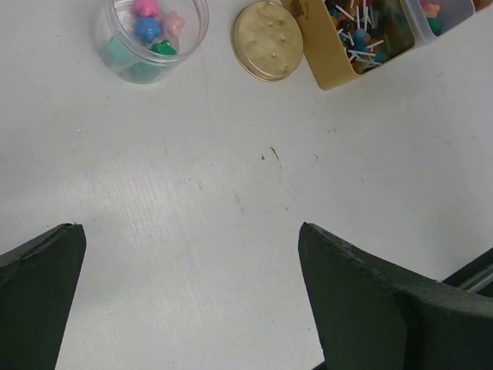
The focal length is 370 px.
Input: How far must the jaws travel forward to reach the level of the gold lid?
A. 29 centimeters
B. 14 centimeters
Output: A. 29 centimeters
Input: The gold lid sits on which side of the fingers, left or right?
A. right
B. left
Output: A. right
